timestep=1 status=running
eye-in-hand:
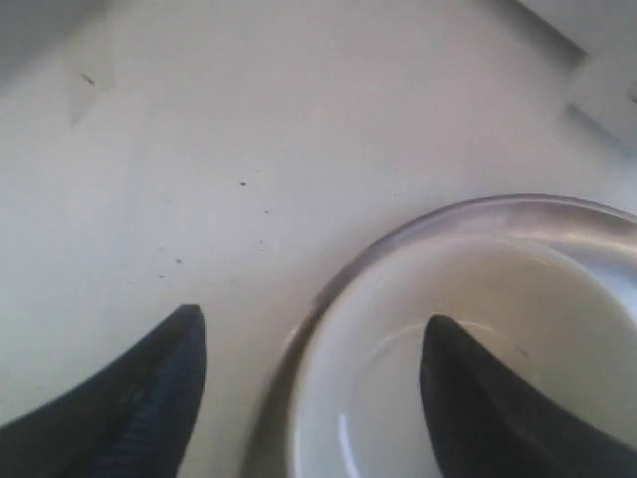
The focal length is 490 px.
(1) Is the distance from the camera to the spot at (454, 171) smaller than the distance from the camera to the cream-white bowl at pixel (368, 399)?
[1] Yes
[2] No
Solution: 2
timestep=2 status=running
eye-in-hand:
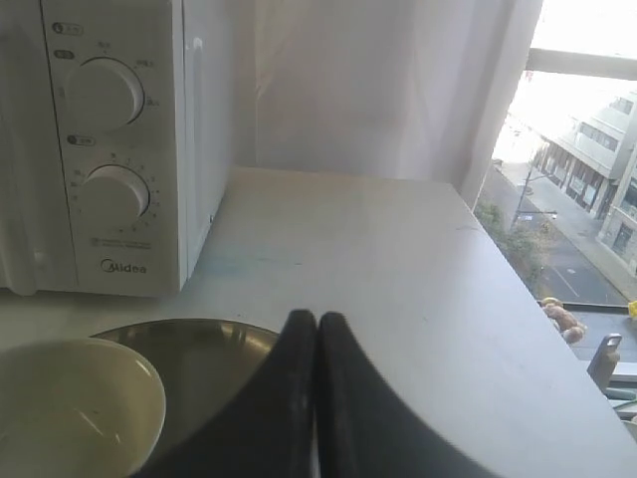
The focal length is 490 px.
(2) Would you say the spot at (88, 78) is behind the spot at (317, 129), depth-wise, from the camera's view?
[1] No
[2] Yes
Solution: 1
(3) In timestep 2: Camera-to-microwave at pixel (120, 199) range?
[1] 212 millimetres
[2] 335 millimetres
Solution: 2
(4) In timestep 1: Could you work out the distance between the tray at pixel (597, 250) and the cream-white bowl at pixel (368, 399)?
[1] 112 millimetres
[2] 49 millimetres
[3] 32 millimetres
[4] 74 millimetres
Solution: 1
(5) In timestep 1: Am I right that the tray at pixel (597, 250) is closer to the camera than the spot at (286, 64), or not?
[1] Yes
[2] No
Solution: 1
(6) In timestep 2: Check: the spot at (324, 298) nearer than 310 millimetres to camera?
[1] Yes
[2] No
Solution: 2
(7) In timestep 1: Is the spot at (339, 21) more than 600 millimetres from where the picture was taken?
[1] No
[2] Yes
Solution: 1
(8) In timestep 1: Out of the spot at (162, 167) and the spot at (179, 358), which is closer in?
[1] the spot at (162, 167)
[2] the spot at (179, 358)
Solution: 2
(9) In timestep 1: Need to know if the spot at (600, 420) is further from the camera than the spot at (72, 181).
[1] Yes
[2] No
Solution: 2
